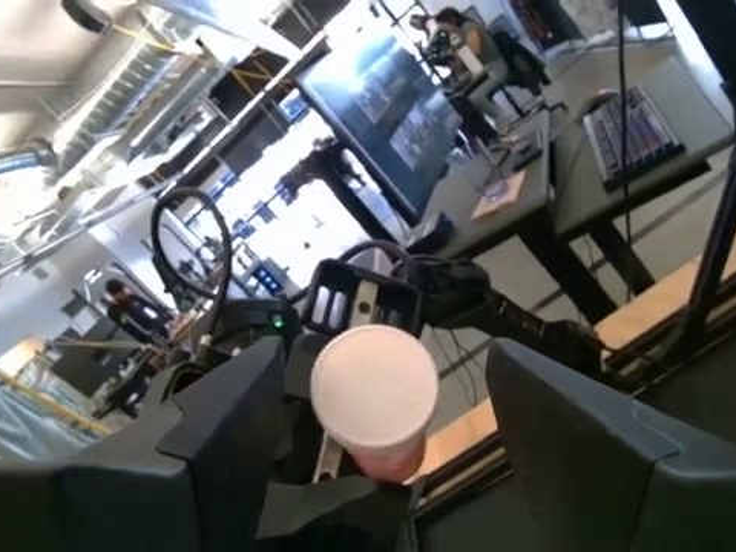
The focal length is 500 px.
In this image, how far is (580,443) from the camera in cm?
7.4

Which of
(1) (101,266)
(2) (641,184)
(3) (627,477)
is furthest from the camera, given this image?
(1) (101,266)

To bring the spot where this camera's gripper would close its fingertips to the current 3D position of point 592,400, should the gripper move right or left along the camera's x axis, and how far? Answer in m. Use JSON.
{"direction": "right", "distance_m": 0.030}

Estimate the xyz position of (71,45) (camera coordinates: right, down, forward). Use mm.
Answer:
(-2407, -1872, 3876)

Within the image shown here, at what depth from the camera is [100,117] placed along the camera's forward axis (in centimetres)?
435.1

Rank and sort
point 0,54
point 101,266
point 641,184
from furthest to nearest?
point 101,266, point 0,54, point 641,184

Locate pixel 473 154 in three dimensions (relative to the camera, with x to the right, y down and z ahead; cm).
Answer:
(33.4, -39.1, 162.0)

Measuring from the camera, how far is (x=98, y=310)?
4.527m

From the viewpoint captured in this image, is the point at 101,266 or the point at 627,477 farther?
the point at 101,266

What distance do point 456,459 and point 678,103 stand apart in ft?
3.025

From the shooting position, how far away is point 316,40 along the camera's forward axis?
462.3 centimetres

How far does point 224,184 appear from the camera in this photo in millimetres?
5142

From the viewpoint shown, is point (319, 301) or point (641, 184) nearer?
point (319, 301)

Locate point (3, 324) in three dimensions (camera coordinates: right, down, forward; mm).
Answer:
(-3466, 460, 4489)

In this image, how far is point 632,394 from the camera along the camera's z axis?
2.402ft

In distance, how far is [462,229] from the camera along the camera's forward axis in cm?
119.7

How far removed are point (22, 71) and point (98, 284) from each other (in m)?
1.967

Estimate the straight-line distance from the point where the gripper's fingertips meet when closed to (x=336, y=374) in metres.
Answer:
0.021

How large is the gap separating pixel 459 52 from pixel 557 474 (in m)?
4.003

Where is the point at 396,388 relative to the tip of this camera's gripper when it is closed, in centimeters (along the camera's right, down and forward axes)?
(0.3, 0.8, 1.6)

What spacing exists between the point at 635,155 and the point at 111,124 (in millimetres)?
4544

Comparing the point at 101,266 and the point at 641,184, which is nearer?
the point at 641,184

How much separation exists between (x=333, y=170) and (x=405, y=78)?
1.283 feet

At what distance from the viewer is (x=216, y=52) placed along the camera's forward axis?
474.4cm

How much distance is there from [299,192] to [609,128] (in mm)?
4062

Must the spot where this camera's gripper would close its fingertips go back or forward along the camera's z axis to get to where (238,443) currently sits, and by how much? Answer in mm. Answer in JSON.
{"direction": "back", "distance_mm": 36}

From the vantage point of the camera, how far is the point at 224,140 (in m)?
5.135
